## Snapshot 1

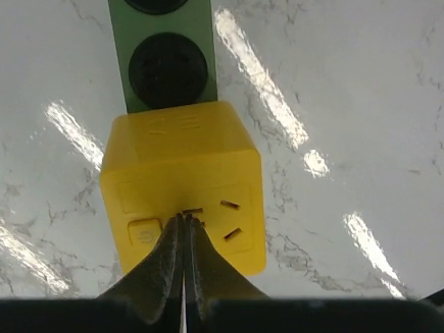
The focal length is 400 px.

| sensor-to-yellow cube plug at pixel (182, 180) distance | 14 centimeters |
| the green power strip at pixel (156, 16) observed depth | 18 centimeters |
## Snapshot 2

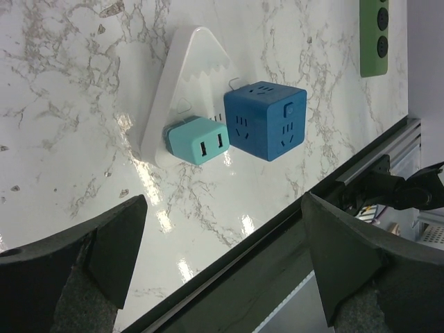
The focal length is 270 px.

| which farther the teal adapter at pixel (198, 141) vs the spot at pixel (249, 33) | The spot at pixel (249, 33) |
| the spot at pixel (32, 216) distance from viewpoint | 22 centimeters |
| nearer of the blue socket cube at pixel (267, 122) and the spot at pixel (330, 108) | The blue socket cube at pixel (267, 122) |
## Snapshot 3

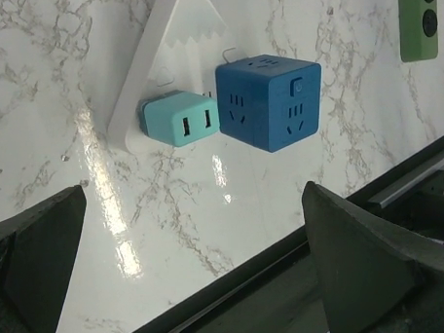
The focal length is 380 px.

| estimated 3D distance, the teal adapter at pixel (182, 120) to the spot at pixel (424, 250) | 18 centimeters |
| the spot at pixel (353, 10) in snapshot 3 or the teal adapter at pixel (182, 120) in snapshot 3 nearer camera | The teal adapter at pixel (182, 120) in snapshot 3 |
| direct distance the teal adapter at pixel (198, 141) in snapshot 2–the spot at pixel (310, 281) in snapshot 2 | 40 centimeters |
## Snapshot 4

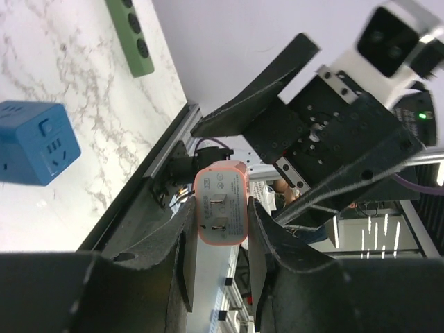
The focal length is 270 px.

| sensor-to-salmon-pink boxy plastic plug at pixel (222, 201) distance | 14 centimeters |
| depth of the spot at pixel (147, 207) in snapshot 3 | 33 centimeters |
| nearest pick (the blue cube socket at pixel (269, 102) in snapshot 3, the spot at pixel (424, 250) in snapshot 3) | The spot at pixel (424, 250) in snapshot 3 |
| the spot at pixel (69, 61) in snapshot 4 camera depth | 39 centimeters |
